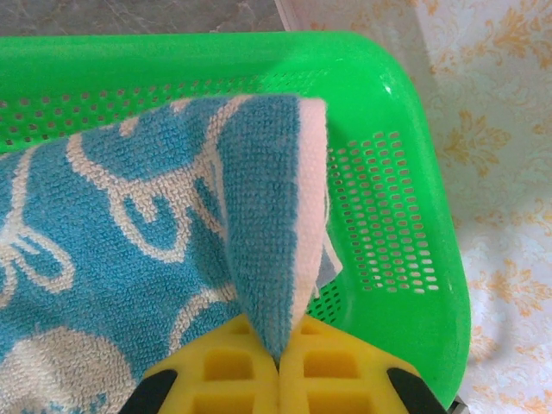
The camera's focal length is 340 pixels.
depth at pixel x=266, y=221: 0.08 m
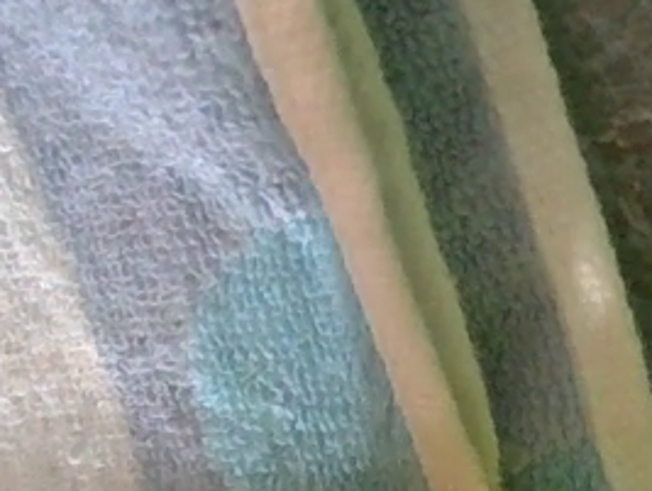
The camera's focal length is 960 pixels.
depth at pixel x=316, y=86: 0.08 m
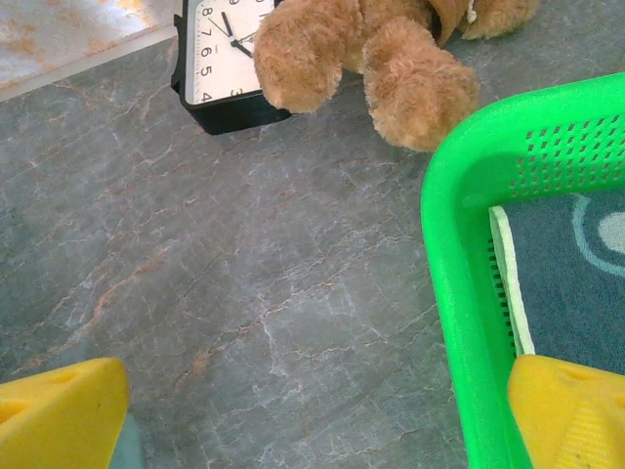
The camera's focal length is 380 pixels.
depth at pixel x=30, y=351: 0.34 m
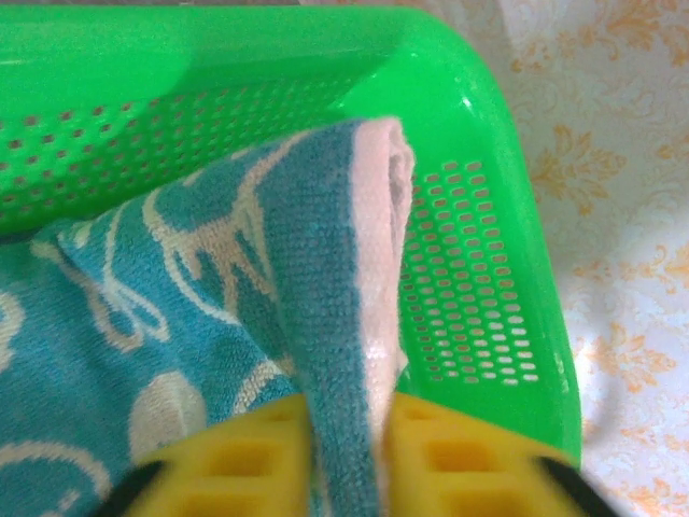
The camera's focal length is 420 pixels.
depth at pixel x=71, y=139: 0.11 m
